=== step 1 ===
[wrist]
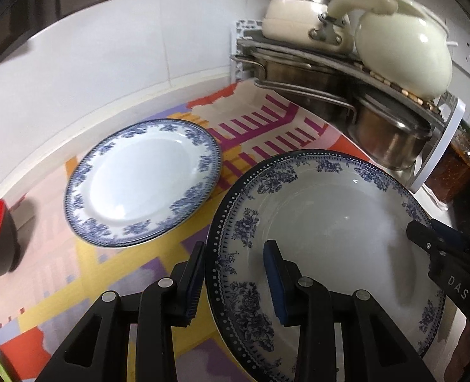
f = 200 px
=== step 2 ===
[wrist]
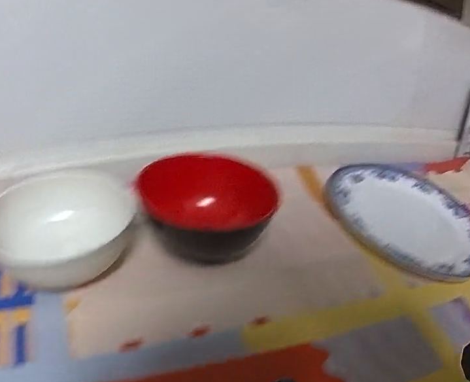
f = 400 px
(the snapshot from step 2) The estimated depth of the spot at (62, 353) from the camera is 239mm.
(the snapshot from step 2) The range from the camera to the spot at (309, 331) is 291mm.
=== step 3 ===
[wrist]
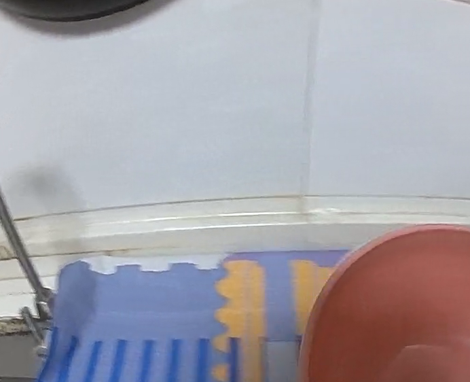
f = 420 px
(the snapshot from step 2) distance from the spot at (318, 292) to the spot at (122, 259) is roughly 170mm
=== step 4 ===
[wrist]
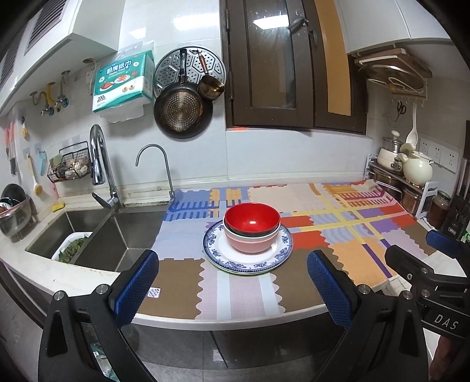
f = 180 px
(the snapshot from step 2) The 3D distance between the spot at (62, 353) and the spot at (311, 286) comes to 209mm.
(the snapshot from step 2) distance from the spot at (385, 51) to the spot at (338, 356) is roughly 401mm
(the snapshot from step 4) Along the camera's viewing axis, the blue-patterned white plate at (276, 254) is 379mm out.
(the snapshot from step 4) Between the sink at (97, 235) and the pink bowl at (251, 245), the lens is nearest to the pink bowl.
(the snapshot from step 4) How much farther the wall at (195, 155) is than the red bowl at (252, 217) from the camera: 268mm.
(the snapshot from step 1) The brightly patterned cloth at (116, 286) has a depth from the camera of 138mm.
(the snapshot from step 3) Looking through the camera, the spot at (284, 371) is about 278mm away.
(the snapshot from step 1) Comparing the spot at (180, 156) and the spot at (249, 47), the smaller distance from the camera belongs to the spot at (180, 156).
